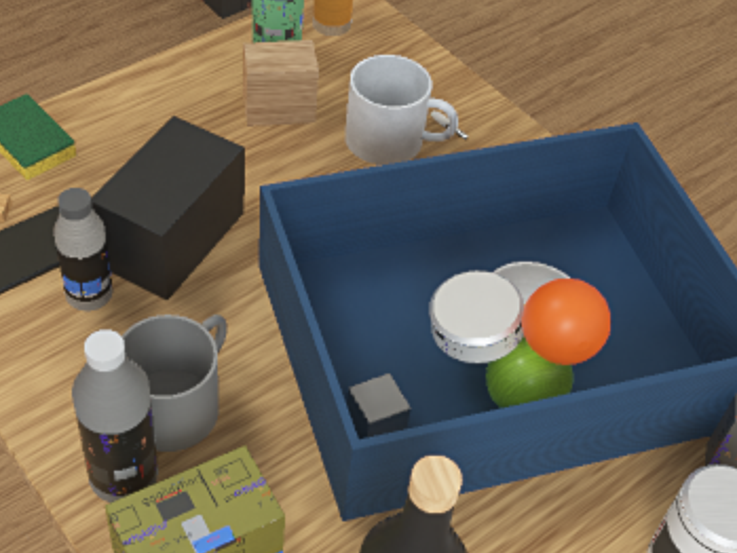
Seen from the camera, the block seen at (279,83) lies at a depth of 1268 mm.
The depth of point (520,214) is 1233 mm.
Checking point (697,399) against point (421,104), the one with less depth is point (697,399).
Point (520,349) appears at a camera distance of 1039 mm.
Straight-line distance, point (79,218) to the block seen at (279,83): 332 mm.
